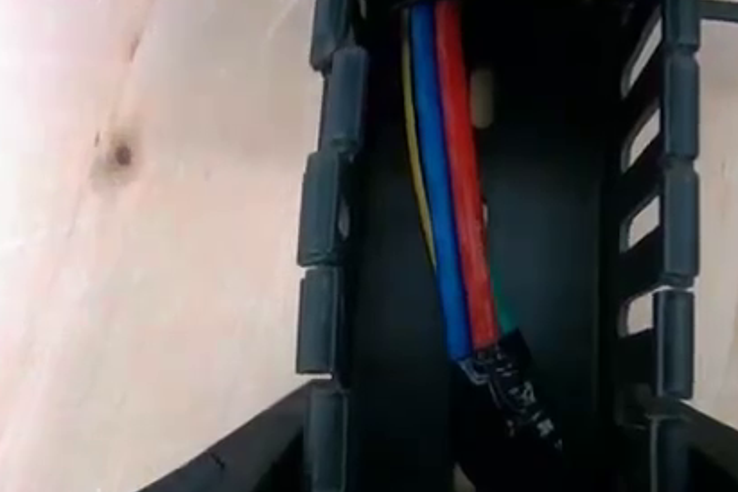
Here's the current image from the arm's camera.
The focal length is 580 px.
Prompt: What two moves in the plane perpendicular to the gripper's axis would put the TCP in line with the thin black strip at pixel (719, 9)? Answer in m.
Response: right by 0.048 and up by 0.072

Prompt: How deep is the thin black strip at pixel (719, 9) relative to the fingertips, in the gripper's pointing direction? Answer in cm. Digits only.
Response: 3.0

